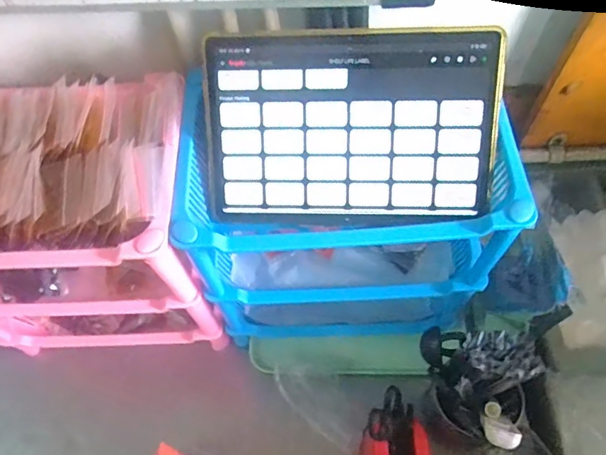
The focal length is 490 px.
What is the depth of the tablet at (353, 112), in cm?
43.8
